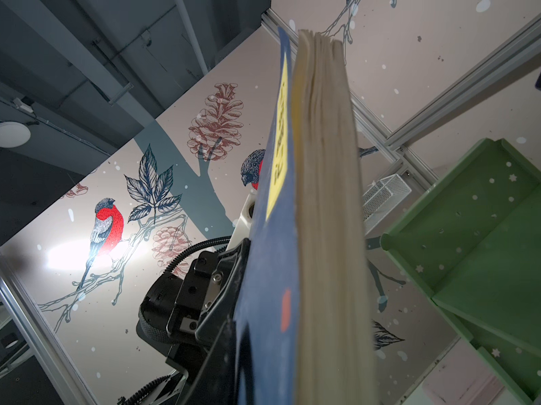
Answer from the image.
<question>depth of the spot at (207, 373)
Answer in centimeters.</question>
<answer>Around 7 cm.</answer>
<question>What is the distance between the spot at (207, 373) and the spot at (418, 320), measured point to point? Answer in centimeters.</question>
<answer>Around 73 cm.</answer>
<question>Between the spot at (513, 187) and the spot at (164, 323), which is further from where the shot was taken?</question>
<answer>The spot at (513, 187).</answer>
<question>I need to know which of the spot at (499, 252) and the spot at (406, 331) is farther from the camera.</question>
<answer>The spot at (406, 331).</answer>
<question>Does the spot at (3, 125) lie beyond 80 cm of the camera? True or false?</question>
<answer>True.</answer>
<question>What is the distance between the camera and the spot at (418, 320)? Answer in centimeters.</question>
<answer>Around 62 cm.</answer>
